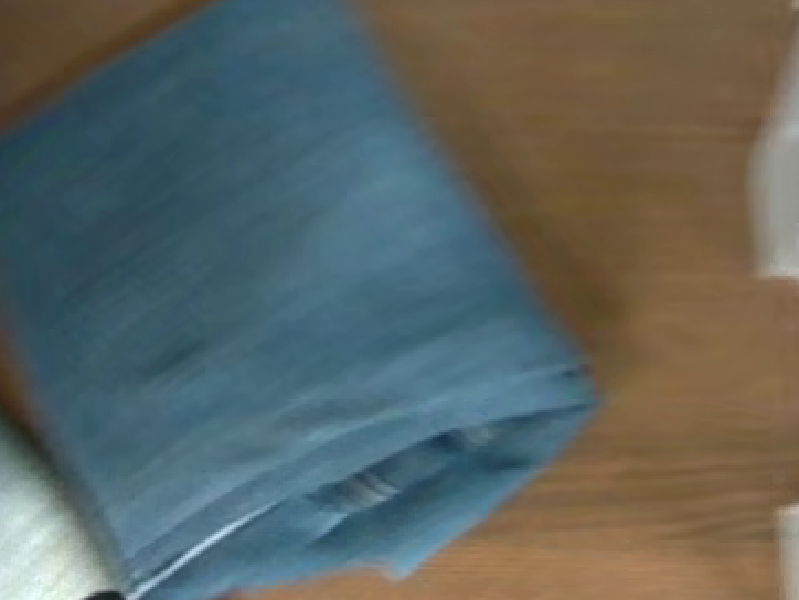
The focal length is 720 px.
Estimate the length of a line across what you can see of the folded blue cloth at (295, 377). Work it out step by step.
Actual size ≈ 25.1 cm
Endpoints: (102, 69), (414, 566)
Apparent size = √((414 − 102)² + (566 − 69)²) = 587 px
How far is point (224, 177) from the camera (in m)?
0.292
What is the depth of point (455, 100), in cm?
35.3
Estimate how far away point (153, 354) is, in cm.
27.4
